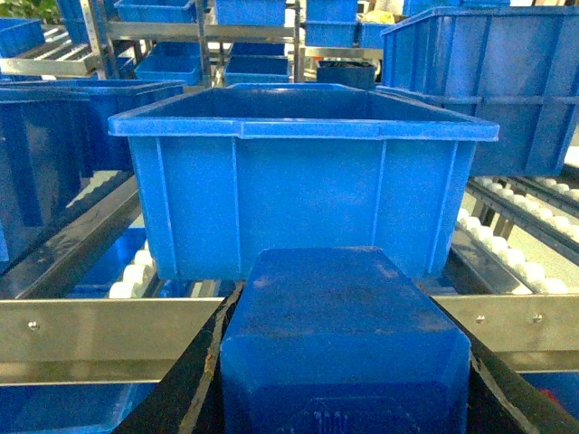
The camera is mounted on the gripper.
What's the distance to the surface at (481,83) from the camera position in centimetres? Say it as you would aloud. Seventy-four centimetres
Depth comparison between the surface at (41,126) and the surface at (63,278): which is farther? The surface at (41,126)
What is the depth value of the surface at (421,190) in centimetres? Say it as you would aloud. Thirty-six centimetres
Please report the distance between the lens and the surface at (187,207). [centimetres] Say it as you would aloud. Thirty-five centimetres
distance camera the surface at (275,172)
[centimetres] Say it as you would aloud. Thirty-four centimetres
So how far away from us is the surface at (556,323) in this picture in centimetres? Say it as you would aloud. Thirty-six centimetres
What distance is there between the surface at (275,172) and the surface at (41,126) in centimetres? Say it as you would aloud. Thirty-nine centimetres
